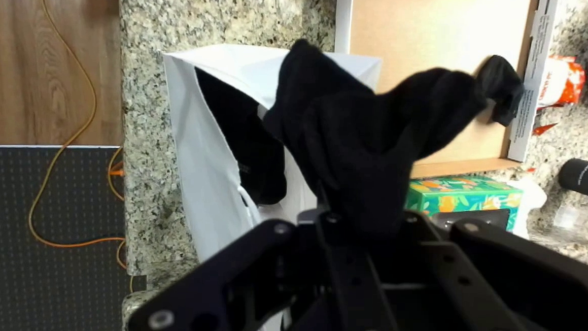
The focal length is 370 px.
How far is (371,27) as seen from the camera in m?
0.583

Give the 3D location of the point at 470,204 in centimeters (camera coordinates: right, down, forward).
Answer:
(29.8, 6.6, 63.7)

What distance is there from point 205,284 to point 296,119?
0.078 metres

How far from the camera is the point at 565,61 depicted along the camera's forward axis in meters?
0.704

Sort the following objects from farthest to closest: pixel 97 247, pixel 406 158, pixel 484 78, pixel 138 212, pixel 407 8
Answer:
pixel 97 247 > pixel 484 78 > pixel 407 8 > pixel 138 212 > pixel 406 158

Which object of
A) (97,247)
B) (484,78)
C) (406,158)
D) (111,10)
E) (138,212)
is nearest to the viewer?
(406,158)

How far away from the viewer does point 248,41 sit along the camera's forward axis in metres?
0.526

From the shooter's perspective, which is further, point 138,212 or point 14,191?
point 14,191

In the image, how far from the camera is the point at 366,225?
0.120m

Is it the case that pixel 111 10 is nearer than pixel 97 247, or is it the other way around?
pixel 111 10

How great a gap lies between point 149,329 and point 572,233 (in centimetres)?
103.1

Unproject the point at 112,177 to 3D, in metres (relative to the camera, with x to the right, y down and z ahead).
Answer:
(-0.638, 0.044, 1.291)

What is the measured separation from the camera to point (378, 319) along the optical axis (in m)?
0.075

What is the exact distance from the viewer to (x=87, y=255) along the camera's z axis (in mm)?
1330

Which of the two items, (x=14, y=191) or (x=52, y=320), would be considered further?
(x=52, y=320)

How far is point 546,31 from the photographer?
67.4 centimetres

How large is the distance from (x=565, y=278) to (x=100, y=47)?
1348 millimetres

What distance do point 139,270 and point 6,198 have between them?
964 millimetres

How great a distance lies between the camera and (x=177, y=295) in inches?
3.52

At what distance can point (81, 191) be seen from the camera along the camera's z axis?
126.9cm

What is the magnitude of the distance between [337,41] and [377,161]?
1.563 ft

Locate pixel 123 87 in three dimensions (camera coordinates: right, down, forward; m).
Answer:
(-0.226, -0.103, 0.487)
